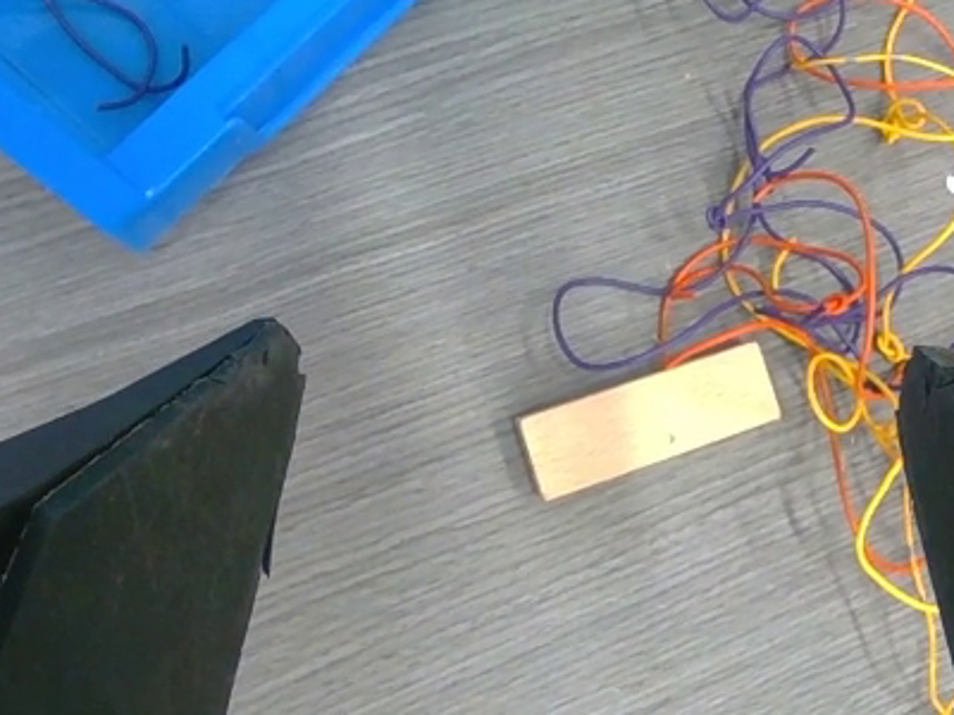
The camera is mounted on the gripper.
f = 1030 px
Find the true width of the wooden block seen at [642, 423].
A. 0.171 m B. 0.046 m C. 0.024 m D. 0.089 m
C
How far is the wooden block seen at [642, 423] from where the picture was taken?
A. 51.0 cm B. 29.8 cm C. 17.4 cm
B
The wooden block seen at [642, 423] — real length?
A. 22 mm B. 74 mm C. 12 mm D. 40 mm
B
